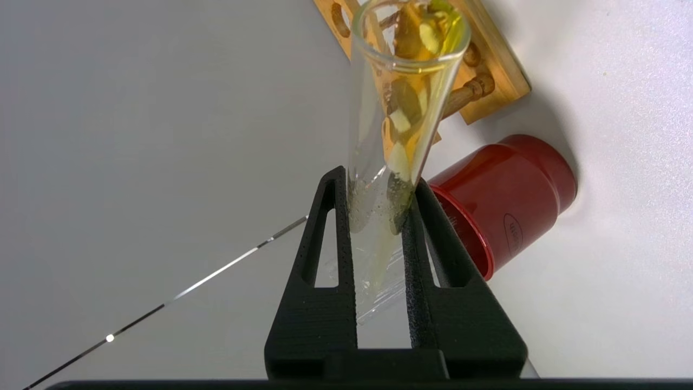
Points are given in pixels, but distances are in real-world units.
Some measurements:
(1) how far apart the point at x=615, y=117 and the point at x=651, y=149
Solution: Roughly 25 millimeters
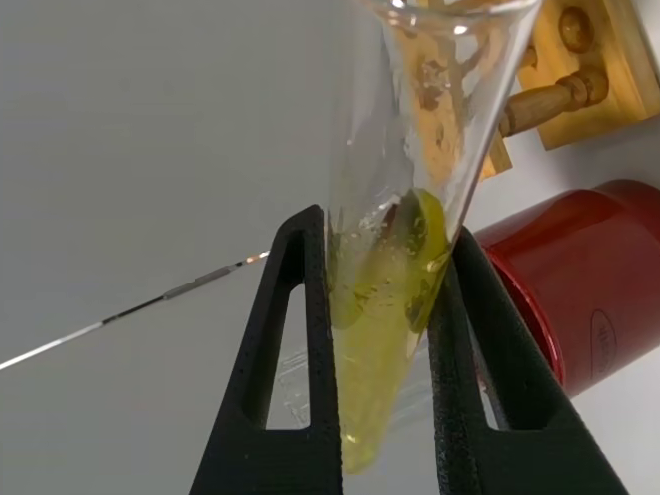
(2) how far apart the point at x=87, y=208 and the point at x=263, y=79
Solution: Roughly 144 millimeters
